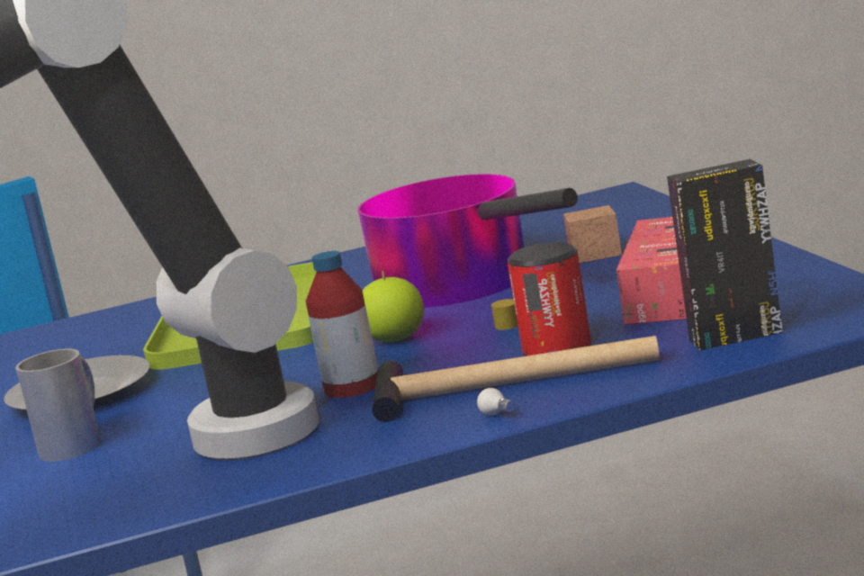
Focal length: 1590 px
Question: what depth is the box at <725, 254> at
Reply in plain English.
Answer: From the lens, the box at <725, 254> is about 5.2 ft away.

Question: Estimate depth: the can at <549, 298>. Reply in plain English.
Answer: Relative to the camera, the can at <549, 298> sits at a depth of 5.4 ft.

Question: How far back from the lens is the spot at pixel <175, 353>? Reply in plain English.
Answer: The distance from the camera to the spot at pixel <175, 353> is 6.1 ft.

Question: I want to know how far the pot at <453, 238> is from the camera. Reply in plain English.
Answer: From the lens, the pot at <453, 238> is about 6.2 ft away.

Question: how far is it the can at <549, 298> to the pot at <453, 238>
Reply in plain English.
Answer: The direct distance between the can at <549, 298> and the pot at <453, 238> works out to 0.9 ft.

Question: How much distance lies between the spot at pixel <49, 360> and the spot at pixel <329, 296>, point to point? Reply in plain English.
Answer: In the real scene, the spot at pixel <49, 360> and the spot at pixel <329, 296> are separated by 1.0 ft, point to point.

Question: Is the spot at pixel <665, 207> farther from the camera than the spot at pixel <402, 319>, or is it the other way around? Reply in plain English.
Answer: Of the pair the spot at pixel <665, 207> and the spot at pixel <402, 319>, the one farther out is the spot at pixel <665, 207>.

